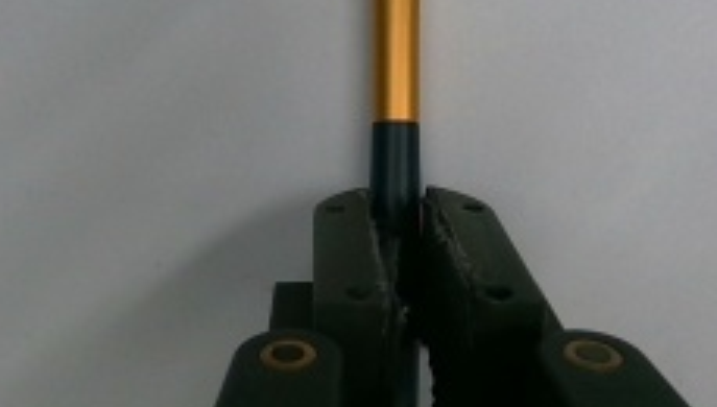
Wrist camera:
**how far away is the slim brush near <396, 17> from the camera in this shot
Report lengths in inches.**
4.3 in

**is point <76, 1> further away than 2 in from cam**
yes

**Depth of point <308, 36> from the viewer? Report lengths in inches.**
4.4 in

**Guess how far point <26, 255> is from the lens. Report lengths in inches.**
4.4 in

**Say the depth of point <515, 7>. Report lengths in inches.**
4.5 in

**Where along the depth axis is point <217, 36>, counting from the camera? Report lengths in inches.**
4.4 in

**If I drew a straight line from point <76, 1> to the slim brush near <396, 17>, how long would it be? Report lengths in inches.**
2.1 in

